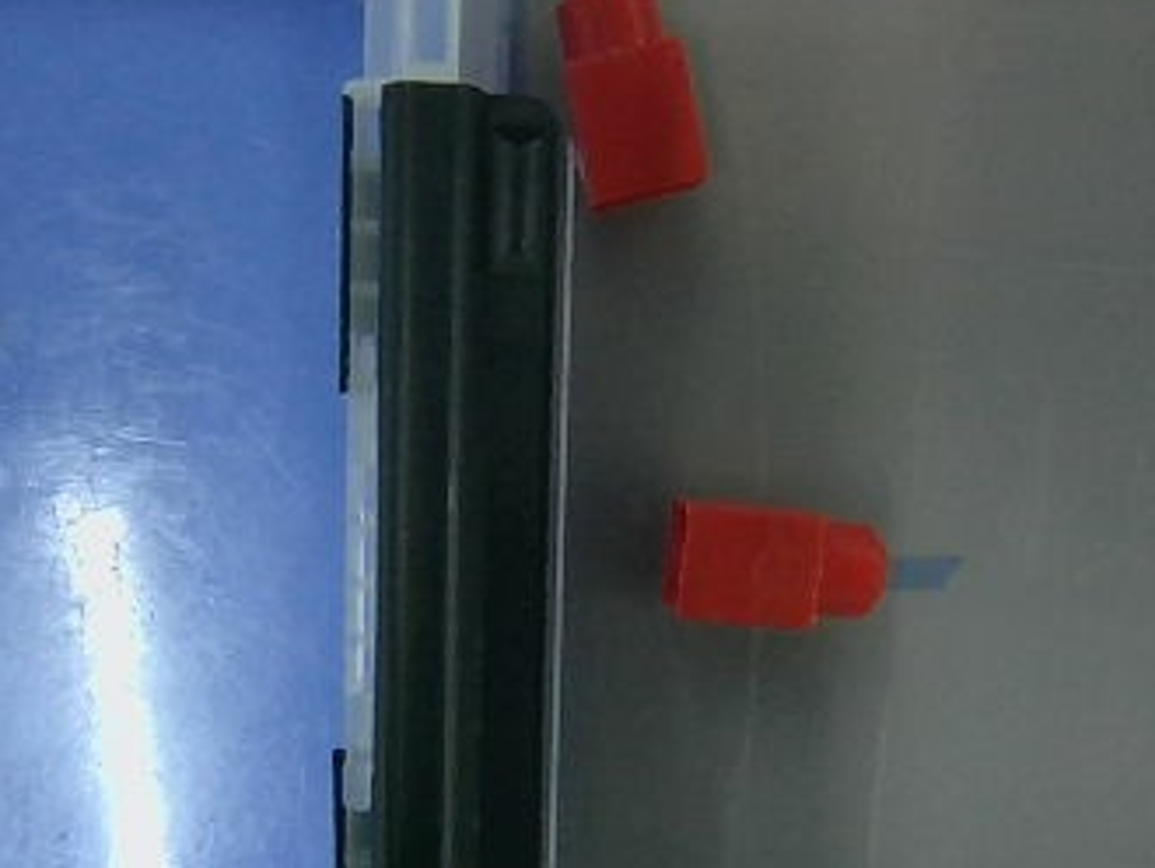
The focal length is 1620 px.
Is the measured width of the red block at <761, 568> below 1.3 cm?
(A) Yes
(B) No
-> (B)
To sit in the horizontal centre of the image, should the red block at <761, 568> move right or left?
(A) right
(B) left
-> (B)
